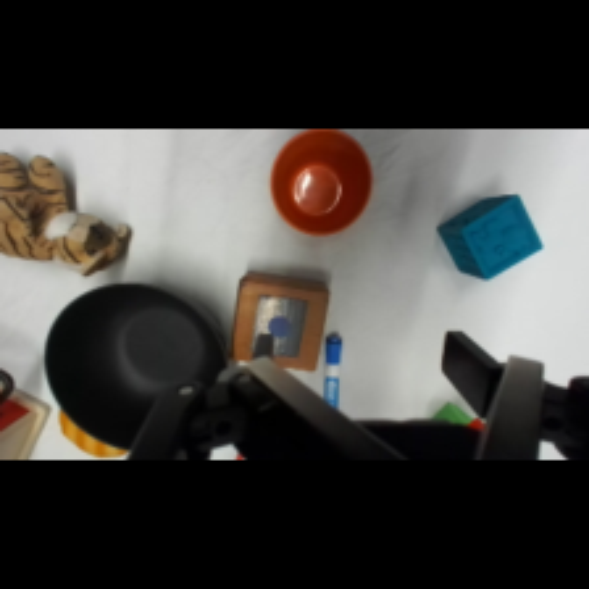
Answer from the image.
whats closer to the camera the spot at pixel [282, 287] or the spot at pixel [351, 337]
spot at pixel [282, 287]

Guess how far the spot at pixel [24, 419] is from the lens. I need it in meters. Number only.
0.361

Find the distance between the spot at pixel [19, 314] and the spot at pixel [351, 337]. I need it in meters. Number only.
0.371

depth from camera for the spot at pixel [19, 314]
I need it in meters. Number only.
0.355

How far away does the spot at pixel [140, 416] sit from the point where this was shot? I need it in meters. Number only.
0.355

